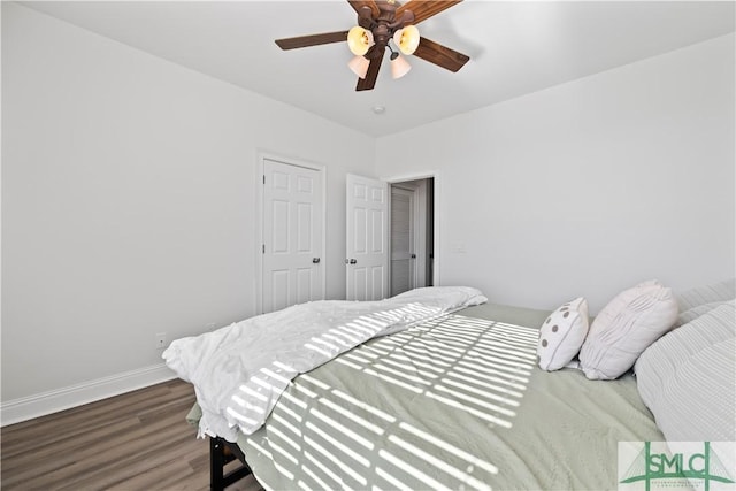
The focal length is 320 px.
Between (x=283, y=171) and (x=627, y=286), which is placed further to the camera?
(x=283, y=171)

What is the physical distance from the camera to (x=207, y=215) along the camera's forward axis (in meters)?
2.94

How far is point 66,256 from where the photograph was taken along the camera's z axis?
2248mm

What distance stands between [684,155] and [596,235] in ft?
2.72

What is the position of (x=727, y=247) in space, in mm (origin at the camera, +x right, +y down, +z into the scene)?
(2619, 17, 2314)

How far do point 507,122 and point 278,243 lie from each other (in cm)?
276

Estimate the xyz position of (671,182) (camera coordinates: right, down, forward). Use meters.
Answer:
(2.41, -0.50, 2.53)

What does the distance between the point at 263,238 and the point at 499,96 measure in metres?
2.83

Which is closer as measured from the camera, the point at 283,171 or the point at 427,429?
the point at 427,429

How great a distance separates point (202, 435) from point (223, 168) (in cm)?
239

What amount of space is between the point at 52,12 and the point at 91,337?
7.42ft

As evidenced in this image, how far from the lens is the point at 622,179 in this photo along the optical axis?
2727 millimetres

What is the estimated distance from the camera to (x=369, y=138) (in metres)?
4.48

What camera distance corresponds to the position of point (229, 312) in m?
3.07

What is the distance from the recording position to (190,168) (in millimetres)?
2830

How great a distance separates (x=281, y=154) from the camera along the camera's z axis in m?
3.49

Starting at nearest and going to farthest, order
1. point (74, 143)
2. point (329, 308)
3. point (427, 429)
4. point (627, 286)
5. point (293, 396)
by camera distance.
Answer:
1. point (427, 429)
2. point (293, 396)
3. point (329, 308)
4. point (74, 143)
5. point (627, 286)

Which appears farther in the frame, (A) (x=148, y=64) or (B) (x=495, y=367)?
(A) (x=148, y=64)

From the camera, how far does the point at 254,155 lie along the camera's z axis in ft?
10.7

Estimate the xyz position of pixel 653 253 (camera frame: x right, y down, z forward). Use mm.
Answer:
(2323, 65, 2582)

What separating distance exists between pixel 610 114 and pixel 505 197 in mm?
1091

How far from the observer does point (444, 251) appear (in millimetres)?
3814

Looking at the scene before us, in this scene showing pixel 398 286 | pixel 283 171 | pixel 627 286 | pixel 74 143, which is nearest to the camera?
pixel 74 143
